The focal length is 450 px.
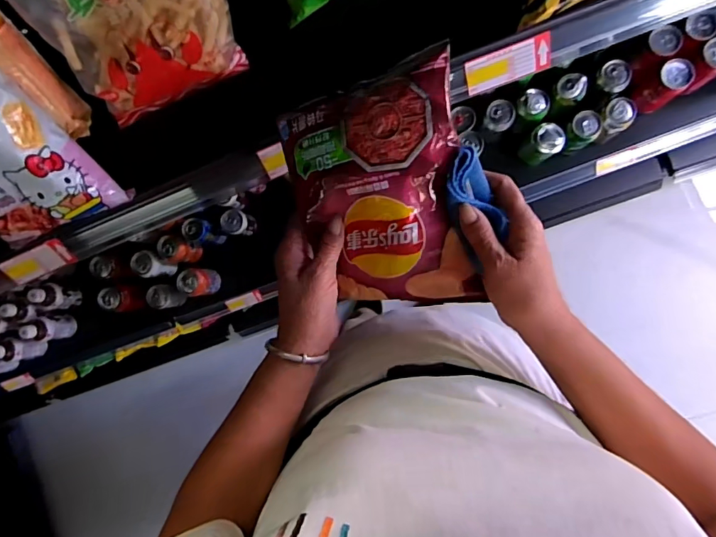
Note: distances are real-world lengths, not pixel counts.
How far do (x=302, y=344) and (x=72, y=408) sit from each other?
150.7 cm

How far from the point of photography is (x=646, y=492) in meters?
0.278

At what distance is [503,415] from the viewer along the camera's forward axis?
349 mm

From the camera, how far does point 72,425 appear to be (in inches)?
59.87

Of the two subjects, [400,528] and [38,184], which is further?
[38,184]

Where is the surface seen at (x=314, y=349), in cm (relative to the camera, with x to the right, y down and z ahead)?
(-3.9, 7.2, 39.8)

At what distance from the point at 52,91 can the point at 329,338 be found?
1.325ft

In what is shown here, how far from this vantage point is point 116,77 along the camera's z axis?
1.541 feet

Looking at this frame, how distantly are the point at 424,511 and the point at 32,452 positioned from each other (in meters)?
1.751

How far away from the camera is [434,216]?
39.2cm

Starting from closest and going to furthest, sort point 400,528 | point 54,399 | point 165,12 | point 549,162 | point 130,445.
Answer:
point 400,528 → point 165,12 → point 549,162 → point 54,399 → point 130,445

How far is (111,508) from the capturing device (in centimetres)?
159.6

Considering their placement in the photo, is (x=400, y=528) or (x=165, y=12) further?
(x=165, y=12)

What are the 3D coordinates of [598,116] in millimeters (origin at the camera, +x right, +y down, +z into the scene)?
(482, -305, 925)

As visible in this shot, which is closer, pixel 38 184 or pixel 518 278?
pixel 518 278

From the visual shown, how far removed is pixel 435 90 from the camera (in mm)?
365

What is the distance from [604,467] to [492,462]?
7.4 centimetres

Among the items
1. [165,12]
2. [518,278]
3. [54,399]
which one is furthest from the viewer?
[54,399]

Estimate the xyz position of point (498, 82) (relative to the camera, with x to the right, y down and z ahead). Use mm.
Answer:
(156, -207, 509)

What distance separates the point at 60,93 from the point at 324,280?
37.5 centimetres

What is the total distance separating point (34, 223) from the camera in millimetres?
491

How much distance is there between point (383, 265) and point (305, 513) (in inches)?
8.54

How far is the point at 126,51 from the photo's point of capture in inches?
17.92
